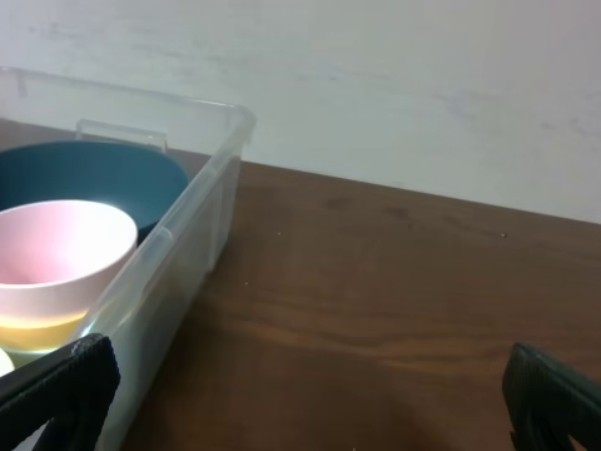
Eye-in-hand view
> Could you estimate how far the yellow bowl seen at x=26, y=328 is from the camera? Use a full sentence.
Measured from the camera, the yellow bowl seen at x=26, y=328 is 0.172 m away.
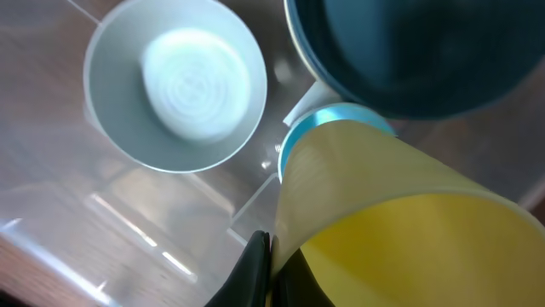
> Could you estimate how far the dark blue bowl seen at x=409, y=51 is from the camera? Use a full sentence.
Measured from the camera, the dark blue bowl seen at x=409, y=51 is 0.238 m away.
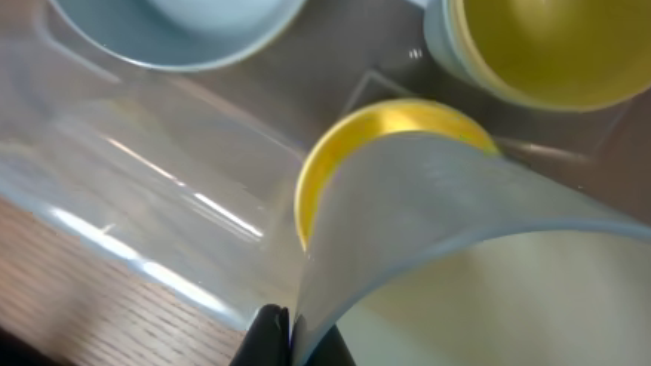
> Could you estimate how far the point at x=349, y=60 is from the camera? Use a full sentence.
Measured from the camera, the point at x=349, y=60 is 0.257 m away.
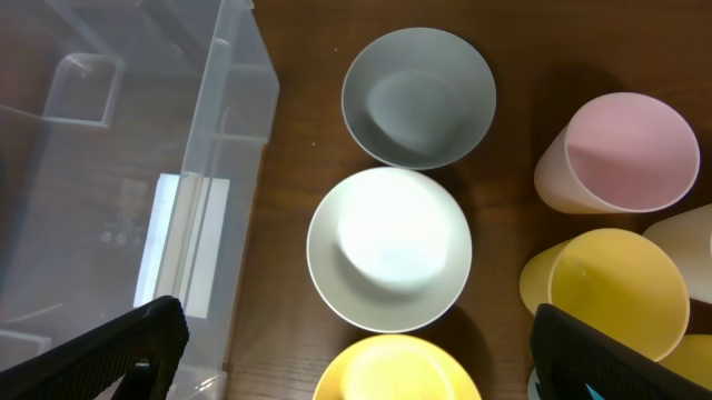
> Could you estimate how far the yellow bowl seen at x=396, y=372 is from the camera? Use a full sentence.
Measured from the camera, the yellow bowl seen at x=396, y=372 is 0.286 m away.
